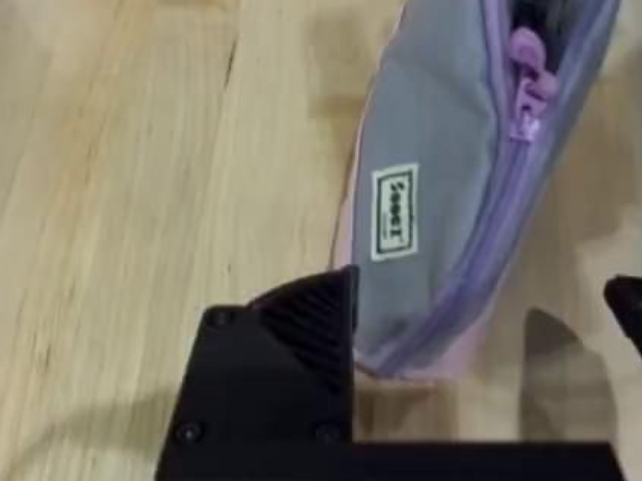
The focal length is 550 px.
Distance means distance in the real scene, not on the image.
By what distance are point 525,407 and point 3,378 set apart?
0.234 metres

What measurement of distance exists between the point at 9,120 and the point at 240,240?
0.436 feet

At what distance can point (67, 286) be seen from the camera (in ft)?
0.865

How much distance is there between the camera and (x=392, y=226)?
0.220 m

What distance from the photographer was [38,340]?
25.5cm

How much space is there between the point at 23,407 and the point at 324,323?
0.526 ft

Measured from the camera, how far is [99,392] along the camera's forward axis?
0.248 m

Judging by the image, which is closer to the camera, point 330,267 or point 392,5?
point 330,267

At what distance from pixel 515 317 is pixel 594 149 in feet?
0.365

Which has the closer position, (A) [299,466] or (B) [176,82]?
(A) [299,466]

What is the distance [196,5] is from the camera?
321 millimetres

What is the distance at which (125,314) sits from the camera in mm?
260

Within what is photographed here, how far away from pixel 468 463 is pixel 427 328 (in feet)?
0.359

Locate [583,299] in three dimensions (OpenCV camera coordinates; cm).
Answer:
(13.3, 3.0, 27.0)

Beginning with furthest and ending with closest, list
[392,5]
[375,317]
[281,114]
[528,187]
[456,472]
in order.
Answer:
[392,5] > [281,114] > [375,317] > [528,187] > [456,472]

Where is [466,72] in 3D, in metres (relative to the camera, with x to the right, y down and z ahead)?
(0.055, -0.063, 0.206)

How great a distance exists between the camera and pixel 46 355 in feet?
0.830

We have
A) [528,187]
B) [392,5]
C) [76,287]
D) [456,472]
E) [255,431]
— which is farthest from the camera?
[392,5]

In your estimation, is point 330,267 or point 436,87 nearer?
point 436,87

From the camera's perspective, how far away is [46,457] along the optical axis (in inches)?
9.41

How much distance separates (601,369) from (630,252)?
6.6 centimetres

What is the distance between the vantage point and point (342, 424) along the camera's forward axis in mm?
121

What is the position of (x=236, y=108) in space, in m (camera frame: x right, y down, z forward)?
(-0.045, -0.070, 0.299)
